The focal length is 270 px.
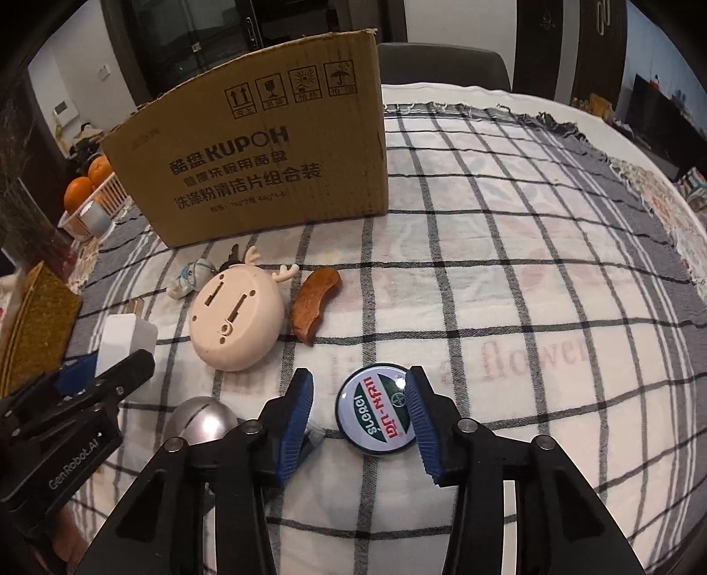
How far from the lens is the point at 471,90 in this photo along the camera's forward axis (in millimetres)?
433

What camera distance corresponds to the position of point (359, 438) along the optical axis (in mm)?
116

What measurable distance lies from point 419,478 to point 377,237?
0.557 ft

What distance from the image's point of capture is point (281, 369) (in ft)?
0.531

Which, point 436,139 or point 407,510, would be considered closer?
point 407,510

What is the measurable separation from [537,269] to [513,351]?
0.248 ft

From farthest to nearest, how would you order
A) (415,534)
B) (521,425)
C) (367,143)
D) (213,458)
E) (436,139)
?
(436,139), (367,143), (521,425), (415,534), (213,458)

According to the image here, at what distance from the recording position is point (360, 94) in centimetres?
12.4

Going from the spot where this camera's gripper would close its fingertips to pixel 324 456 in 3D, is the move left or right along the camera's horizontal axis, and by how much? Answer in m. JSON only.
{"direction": "left", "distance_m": 0.020}

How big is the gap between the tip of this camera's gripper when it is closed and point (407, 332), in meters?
0.050

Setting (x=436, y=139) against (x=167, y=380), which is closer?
(x=167, y=380)

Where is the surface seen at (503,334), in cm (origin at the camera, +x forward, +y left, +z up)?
(15.5, -9.3, -1.9)

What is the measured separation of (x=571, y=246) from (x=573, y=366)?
0.115m

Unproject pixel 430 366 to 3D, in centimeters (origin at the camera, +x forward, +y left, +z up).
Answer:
(15.2, -4.2, -3.6)

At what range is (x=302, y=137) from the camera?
0.488 ft

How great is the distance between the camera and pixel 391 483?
0.120 metres

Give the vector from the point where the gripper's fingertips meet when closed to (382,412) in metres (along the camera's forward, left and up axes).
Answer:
(-0.012, -0.010, -0.012)

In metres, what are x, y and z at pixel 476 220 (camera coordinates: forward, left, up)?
(0.208, -0.101, 0.072)

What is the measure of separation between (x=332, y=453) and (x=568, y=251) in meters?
0.238

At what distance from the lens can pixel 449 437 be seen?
0.239ft

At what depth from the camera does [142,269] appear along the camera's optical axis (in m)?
0.237

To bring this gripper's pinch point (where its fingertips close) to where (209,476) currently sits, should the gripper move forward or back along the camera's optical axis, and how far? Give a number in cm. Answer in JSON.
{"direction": "back", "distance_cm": 6.8}

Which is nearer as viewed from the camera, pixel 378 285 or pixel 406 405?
pixel 406 405

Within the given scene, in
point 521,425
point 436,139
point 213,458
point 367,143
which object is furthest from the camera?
point 436,139

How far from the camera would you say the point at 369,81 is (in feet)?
0.383

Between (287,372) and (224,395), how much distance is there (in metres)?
0.048

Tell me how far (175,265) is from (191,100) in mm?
167
